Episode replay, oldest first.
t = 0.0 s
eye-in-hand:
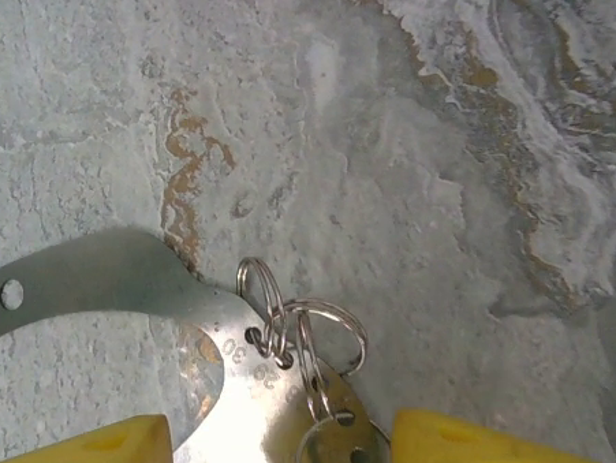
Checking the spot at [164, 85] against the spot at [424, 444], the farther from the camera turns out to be the spot at [164, 85].
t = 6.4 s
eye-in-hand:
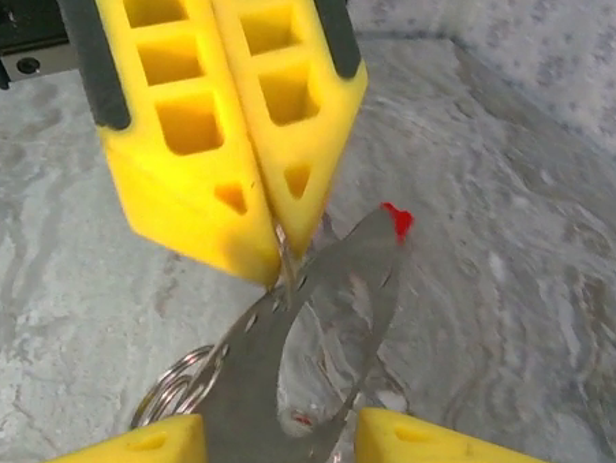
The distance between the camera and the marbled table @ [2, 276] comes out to 0.355m.
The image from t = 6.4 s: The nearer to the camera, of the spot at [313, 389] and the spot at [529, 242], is the spot at [313, 389].
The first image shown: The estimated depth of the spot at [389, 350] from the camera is 0.120m.
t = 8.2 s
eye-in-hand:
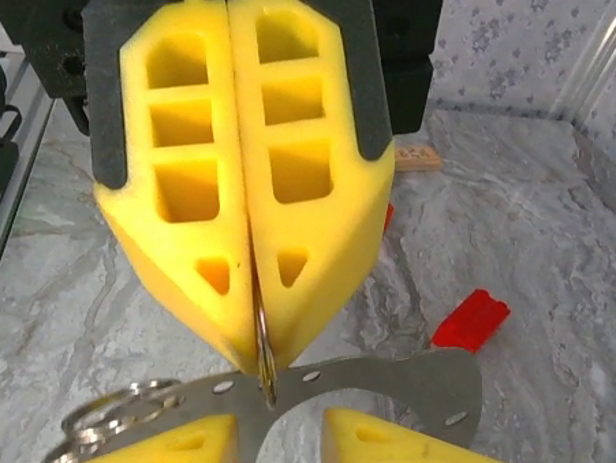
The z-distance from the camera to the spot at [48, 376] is 0.321m.
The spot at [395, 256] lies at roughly 0.483m from the camera.
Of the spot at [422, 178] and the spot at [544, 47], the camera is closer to the spot at [422, 178].
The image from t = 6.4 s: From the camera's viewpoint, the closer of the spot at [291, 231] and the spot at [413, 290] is the spot at [291, 231].
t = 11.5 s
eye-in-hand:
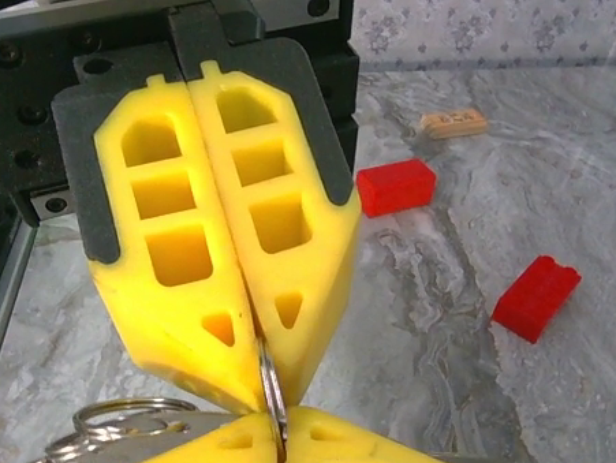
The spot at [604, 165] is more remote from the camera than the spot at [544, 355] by 0.184m.
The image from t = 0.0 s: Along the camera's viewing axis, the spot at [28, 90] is 0.153m out.
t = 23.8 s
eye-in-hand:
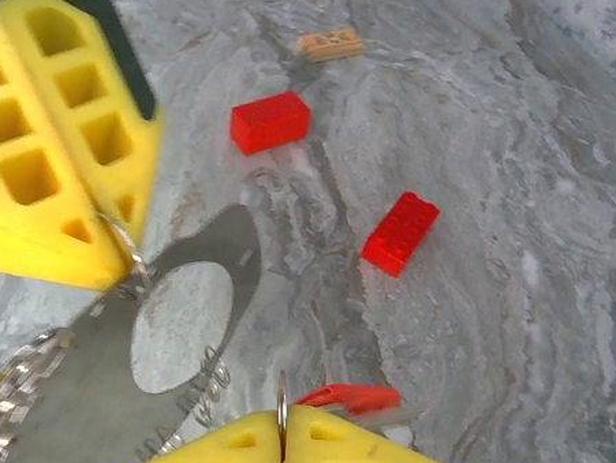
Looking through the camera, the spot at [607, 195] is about 0.483m away.
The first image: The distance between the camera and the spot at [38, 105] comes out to 0.152m.
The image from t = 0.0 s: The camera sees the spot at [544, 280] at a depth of 0.114m.
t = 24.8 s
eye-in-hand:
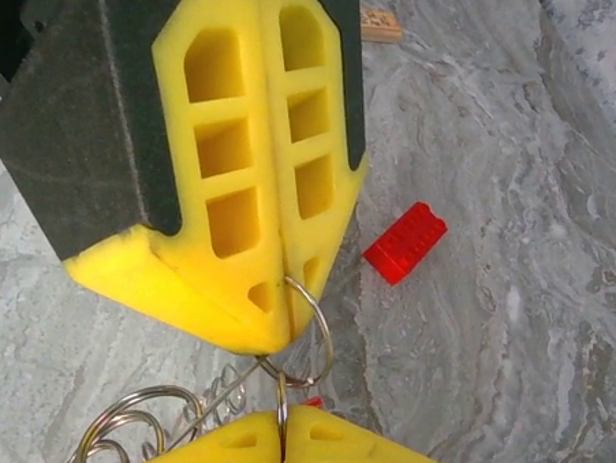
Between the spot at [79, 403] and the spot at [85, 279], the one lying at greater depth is the spot at [79, 403].
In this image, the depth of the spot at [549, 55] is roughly 0.664m.
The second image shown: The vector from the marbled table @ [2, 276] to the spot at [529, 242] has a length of 0.437m.
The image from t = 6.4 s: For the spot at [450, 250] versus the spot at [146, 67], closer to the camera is the spot at [146, 67].
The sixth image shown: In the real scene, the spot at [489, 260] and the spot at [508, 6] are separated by 0.414m, point to point.
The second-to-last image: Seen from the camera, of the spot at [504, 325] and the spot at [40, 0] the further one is the spot at [504, 325].
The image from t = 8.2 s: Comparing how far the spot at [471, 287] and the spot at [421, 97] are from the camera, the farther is the spot at [471, 287].
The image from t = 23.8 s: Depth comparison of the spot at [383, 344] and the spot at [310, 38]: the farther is the spot at [310, 38].
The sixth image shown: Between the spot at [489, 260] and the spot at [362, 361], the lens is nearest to the spot at [362, 361].
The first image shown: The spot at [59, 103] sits 0.150m from the camera.
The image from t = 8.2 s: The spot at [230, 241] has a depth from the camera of 0.084m.
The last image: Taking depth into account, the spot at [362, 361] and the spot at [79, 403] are 0.169m apart.
